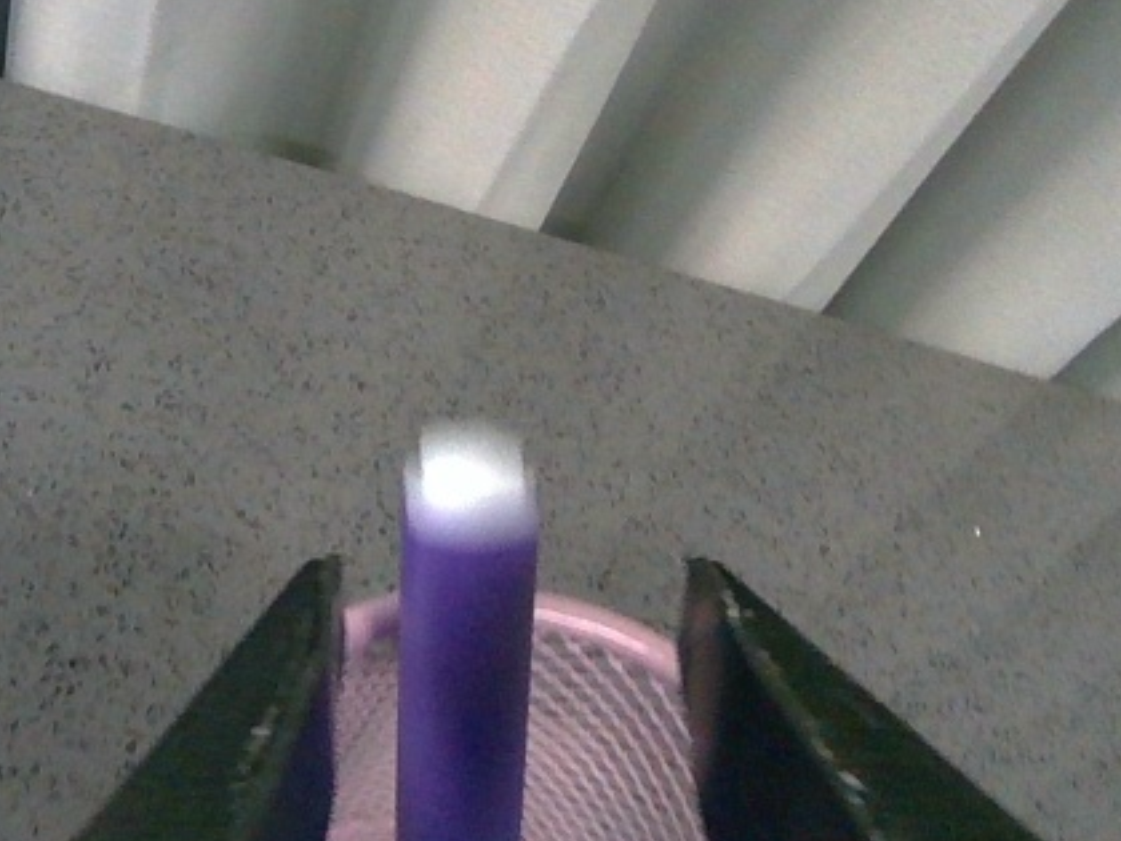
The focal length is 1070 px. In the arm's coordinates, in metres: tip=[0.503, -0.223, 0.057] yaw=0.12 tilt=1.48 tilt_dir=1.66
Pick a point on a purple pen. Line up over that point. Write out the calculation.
Purple pen: at (465, 735)
Spot straight below the gripper: (463, 658)
Error right in the image ≈ 0.003 m
Error up in the image ≈ -0.003 m
Image right, in the arm's axes = (cos(yaw), sin(yaw)) = (cos(0.12), sin(0.12)) = (0.993, 0.120)
Image up, in the arm's axes = (-sin(yaw), cos(yaw)) = (-0.120, 0.993)
Move = error right × image right + error up × image up = 0.003 × (0.993, 0.120) + (-0.003) × (-0.120, 0.993) = (0.003, -0.003) m
Target = tip + move = (0.503, -0.223) + (0.003, -0.003) = (0.506, -0.226) m
Distance to move = √(0.003² + (-0.003)²) = 0.004 m
Already lined up (within 0.02 m)? 0.004 < 0.02, so yes
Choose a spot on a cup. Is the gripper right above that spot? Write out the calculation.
Cup: at (599, 644)
Spot straight below the gripper: (463, 658)
Error right in the image ≈ 0.022 m
Error up in the image ≈ 0.016 m
Image right, in the arm's axes = (cos(yaw), sin(yaw)) = (cos(0.12), sin(0.12)) = (0.993, 0.120)
Image up, in the arm's axes = (-sin(yaw), cos(yaw)) = (-0.120, 0.993)
Move = error right × image right + error up × image up = 0.022 × (0.993, 0.120) + 0.016 × (-0.120, 0.993) = (0.020, 0.019) m
Target = tip + move = (0.503, -0.223) + (0.020, 0.019) = (0.523, -0.204) m
Distance to move = √(0.020² + 0.019²) = 0.028 m
Lined up (within 0.02 m)? 0.028 ≥ 0.02, so no
